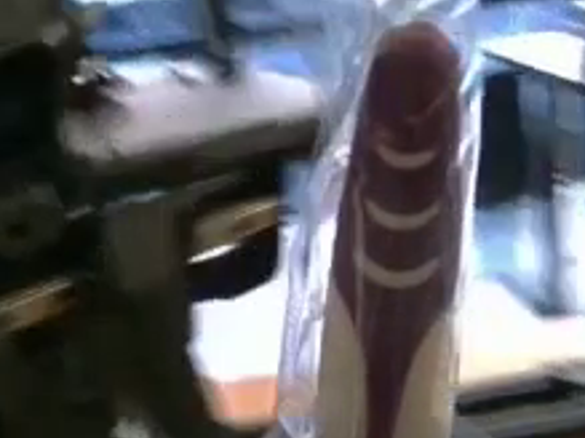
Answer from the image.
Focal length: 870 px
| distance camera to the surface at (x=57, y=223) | 0.251 m |
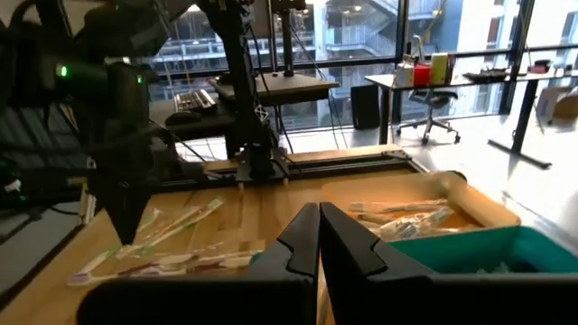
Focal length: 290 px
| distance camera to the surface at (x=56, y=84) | 0.257 m |
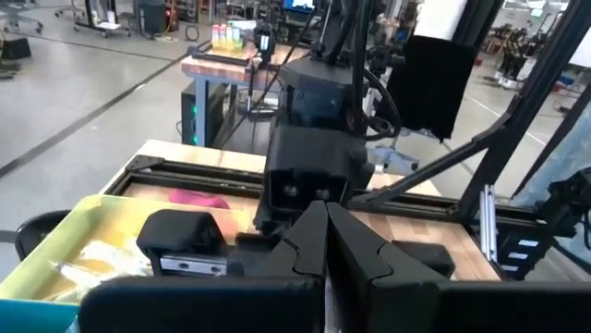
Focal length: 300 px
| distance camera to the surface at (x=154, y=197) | 0.574 m |
